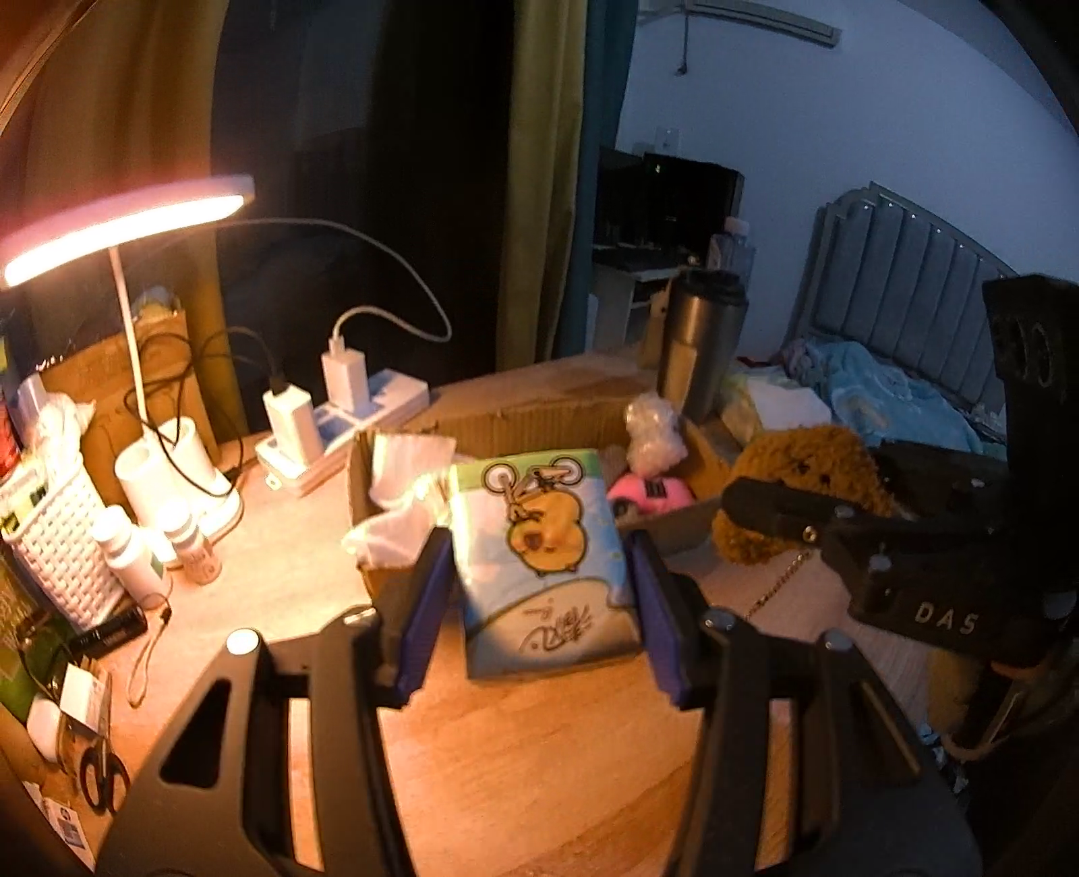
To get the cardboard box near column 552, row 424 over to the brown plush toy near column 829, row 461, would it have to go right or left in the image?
right
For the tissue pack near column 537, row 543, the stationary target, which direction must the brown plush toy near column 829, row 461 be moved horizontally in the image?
left
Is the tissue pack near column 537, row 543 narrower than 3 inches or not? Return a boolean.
true
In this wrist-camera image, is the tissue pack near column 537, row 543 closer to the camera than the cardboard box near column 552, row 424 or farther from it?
closer
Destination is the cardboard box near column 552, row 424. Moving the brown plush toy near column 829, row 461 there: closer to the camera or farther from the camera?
farther
